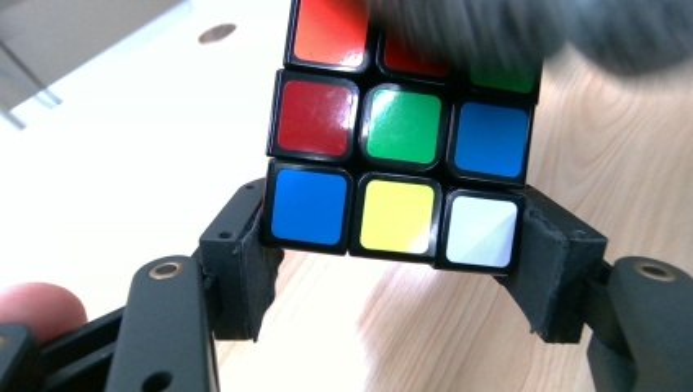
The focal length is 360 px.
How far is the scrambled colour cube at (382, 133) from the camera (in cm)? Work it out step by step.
Physical size: about 6.1 cm
Endpoints: (271, 118), (529, 153)
Size in pixels = sqrt((529 - 271)^2 + (153 - 118)^2) = 260 px
Distance from the camera = focal length * physical size / size in pixels = 360 * 6.1 / 260 = 8.4 cm
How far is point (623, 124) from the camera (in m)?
0.20
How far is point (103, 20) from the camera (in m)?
1.28
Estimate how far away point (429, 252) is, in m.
0.08
